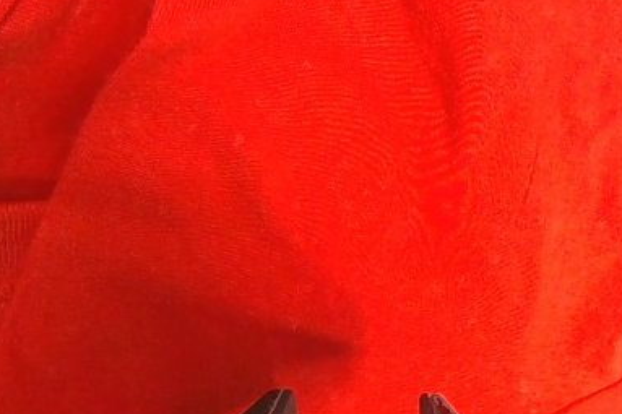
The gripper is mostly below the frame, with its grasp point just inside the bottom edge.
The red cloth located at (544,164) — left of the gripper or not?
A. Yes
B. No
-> B
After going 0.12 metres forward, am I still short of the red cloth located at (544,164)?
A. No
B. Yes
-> A
